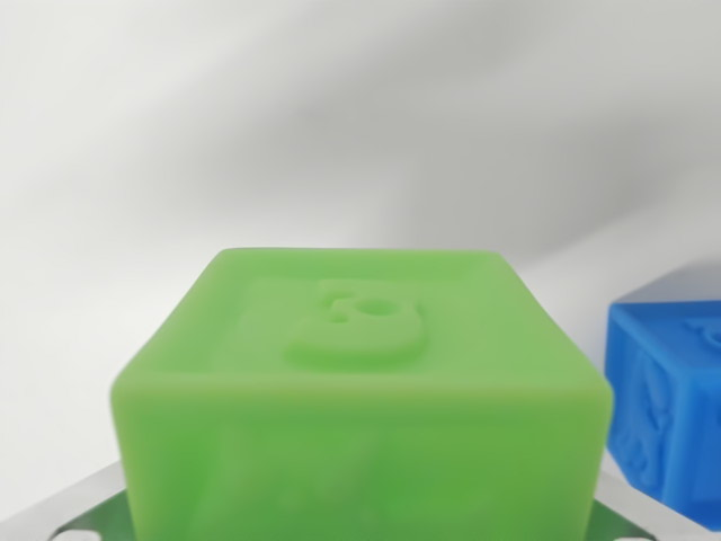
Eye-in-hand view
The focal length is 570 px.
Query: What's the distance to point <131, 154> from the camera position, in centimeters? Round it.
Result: Roughly 19 cm.
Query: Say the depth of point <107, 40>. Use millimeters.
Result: Roughly 176 mm.
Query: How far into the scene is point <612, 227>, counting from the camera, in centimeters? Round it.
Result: Roughly 19 cm.
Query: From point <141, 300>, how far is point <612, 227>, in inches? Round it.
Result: Roughly 6 in.
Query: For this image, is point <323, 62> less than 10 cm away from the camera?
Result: No.
